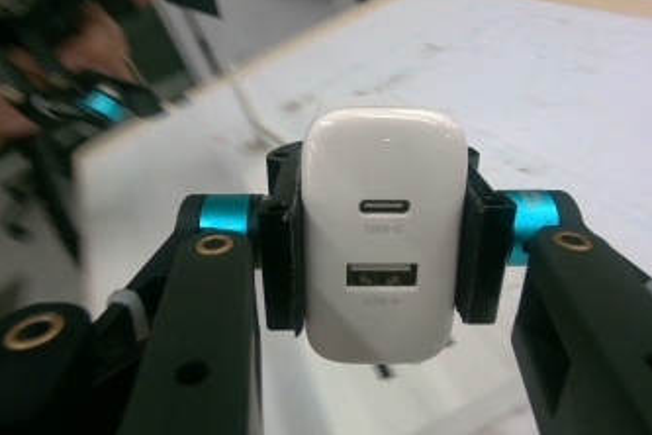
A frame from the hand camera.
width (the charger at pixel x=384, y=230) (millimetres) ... 33
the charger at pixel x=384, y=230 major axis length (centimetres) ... 5.8
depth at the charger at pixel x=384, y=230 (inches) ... 3.6
